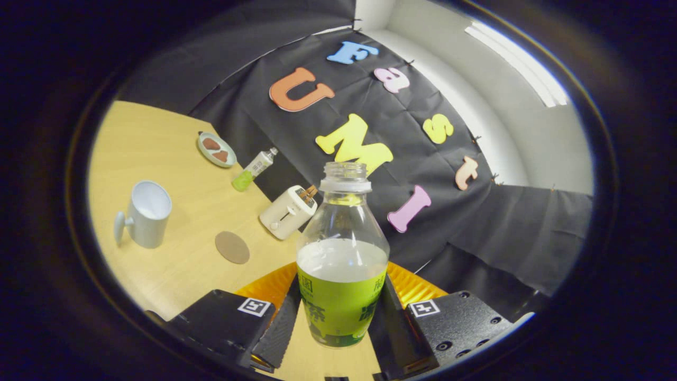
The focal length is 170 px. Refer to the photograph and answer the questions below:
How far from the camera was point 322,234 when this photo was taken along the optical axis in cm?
10.5

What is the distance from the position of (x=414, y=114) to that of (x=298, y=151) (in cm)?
68.3

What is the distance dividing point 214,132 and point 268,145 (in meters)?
0.359

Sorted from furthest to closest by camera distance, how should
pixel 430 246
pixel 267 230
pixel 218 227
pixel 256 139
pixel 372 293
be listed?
pixel 430 246 > pixel 256 139 > pixel 267 230 > pixel 218 227 > pixel 372 293

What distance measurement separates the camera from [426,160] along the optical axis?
0.869 metres

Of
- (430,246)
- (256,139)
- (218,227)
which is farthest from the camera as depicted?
(430,246)

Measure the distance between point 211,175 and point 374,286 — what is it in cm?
65.4

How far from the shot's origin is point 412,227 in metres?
0.950

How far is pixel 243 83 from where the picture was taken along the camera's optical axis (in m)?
0.653

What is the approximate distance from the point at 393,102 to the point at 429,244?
3.320ft

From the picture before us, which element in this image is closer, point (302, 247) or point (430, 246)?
point (302, 247)

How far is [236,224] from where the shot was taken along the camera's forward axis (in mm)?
433

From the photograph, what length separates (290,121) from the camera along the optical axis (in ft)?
2.507

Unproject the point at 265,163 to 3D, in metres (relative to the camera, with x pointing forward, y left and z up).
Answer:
(0.564, 0.281, 0.128)

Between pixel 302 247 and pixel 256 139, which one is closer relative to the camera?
pixel 302 247

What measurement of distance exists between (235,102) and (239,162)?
1.394 feet

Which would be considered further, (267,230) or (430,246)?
(430,246)

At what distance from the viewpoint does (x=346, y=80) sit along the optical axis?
29.57 inches

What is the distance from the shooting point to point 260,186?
79.3 centimetres

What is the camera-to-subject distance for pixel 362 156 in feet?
2.742

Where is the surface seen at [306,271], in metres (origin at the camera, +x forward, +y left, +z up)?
(0.098, 0.024, -0.058)

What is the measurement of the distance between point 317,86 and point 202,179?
78.3 centimetres

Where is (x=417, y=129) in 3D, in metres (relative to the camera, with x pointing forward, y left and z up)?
(0.822, -0.409, 0.409)
